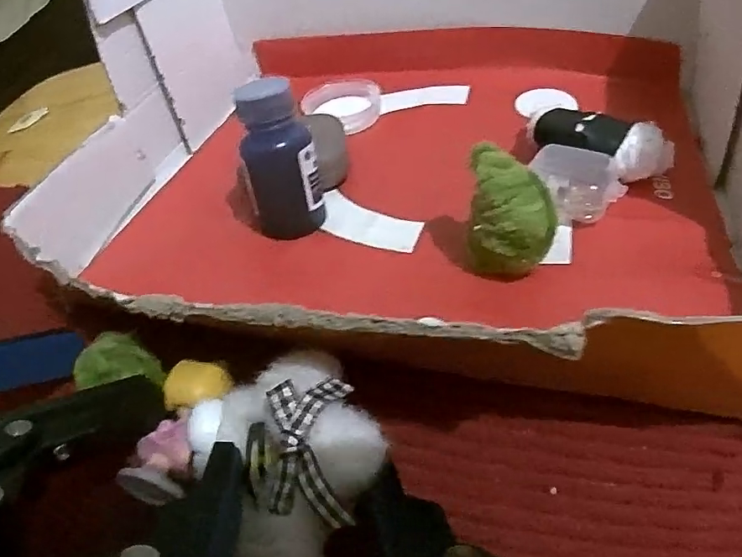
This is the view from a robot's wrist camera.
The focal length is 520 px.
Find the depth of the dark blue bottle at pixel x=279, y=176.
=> 17.8 cm
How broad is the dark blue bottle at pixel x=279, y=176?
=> 2.6 cm
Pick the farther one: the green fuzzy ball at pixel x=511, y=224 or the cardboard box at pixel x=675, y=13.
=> the cardboard box
